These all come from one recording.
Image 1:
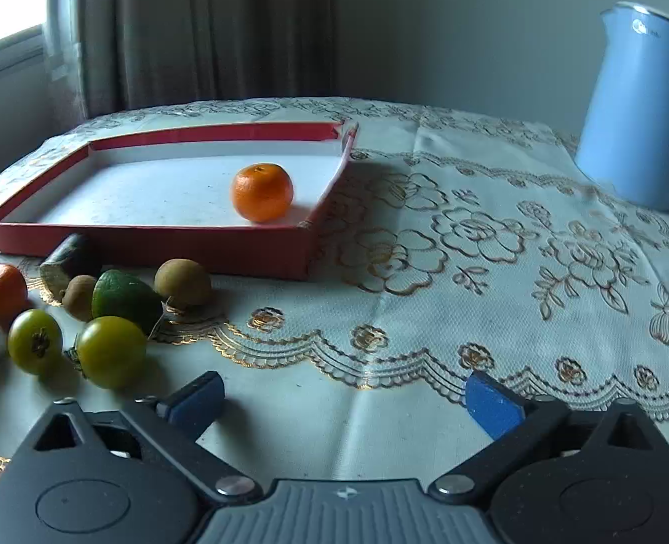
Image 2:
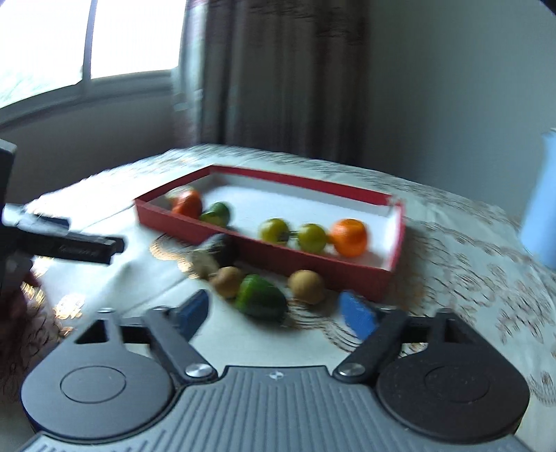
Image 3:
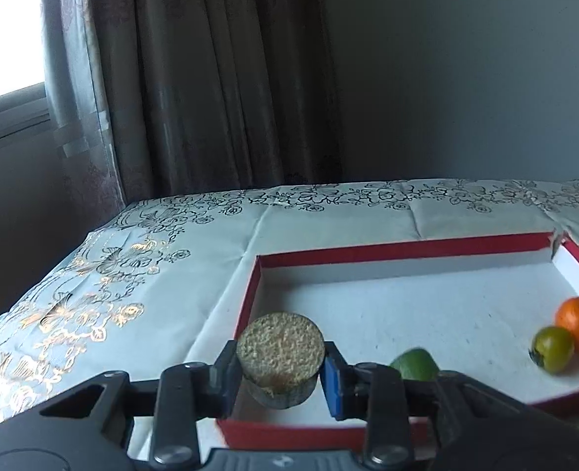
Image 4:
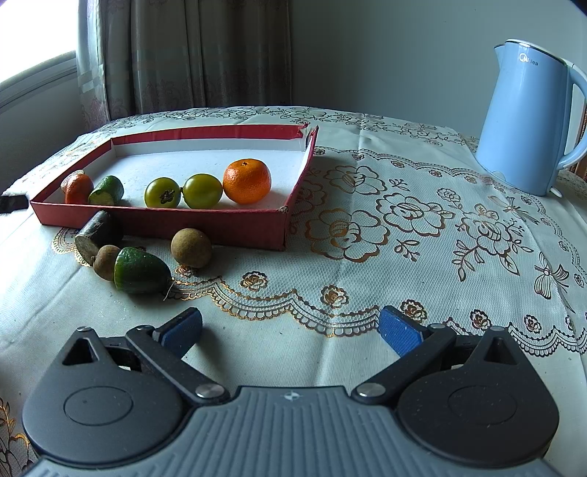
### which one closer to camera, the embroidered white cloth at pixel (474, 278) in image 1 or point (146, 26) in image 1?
The embroidered white cloth at pixel (474, 278) in image 1

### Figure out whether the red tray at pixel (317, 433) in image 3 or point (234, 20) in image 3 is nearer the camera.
The red tray at pixel (317, 433) in image 3

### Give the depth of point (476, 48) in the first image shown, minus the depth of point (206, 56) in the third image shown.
0.115 m

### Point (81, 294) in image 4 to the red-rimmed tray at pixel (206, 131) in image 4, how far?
0.259 m

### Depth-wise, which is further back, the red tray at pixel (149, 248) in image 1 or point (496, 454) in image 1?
The red tray at pixel (149, 248) in image 1

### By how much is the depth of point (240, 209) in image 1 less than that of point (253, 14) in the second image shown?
0.431 m

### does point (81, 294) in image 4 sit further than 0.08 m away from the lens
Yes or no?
Yes

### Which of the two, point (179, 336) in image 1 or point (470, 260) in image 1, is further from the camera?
Point (470, 260) in image 1

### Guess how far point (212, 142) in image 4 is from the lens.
0.338 m

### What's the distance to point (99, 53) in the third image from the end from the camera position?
0.635 m

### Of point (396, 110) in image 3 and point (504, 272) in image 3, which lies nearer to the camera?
Point (504, 272) in image 3

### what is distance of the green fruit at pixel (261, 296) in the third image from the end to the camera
0.187 m

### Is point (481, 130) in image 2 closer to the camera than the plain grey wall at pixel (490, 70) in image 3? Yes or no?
Yes

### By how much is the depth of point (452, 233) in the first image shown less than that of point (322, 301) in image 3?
0.071 m

